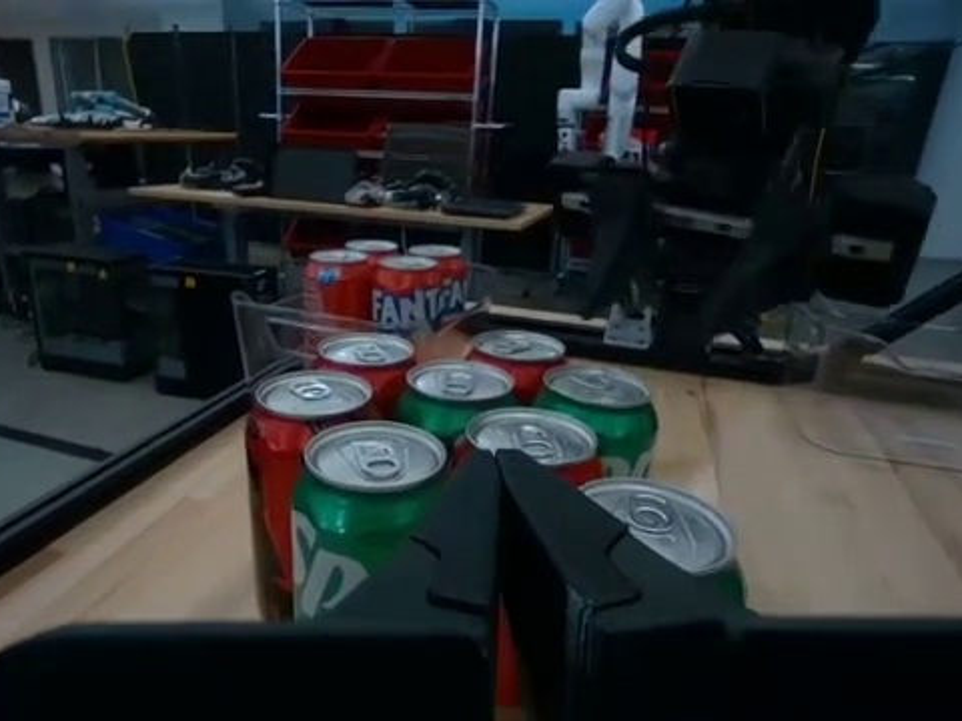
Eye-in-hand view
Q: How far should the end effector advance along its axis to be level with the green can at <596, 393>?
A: 0.200 meters
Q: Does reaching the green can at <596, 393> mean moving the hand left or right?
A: right
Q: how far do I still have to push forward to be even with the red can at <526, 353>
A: 0.258 meters
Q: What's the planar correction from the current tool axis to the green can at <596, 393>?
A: 0.071 meters right / 0.066 meters down
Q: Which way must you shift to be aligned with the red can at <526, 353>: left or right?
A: right
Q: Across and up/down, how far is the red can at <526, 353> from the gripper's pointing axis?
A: 0.044 meters right / 0.065 meters down
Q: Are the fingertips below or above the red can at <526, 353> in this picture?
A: below
